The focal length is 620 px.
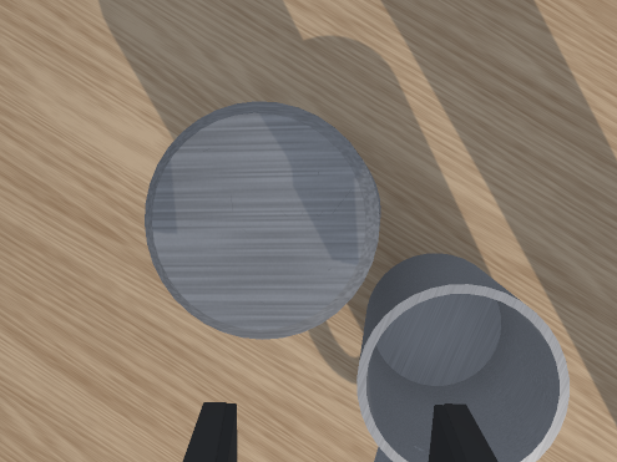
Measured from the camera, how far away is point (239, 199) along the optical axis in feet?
0.62

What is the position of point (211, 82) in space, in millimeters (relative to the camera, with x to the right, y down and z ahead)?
(-46, -71, 300)

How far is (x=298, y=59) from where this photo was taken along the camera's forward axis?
0.29 m

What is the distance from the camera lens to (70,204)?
31.3 centimetres

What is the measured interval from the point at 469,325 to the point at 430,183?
0.07 m

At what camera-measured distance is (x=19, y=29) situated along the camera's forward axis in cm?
31.0

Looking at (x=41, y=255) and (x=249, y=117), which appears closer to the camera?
(x=249, y=117)

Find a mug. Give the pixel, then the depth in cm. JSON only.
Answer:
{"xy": [453, 369], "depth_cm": 29.1}

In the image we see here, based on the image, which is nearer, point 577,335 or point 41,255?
point 577,335

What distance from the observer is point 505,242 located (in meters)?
0.29

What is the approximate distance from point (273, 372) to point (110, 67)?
169mm

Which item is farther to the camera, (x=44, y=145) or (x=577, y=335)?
(x=44, y=145)

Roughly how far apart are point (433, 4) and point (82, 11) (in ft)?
0.55

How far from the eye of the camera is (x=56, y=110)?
310 millimetres

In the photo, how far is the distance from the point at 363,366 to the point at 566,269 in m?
0.14

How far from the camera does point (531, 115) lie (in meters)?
0.28

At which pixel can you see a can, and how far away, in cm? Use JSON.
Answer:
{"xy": [262, 219], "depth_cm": 18.9}

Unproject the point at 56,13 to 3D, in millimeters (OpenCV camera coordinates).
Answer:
(-123, -106, 307)

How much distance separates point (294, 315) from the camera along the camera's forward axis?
0.624ft
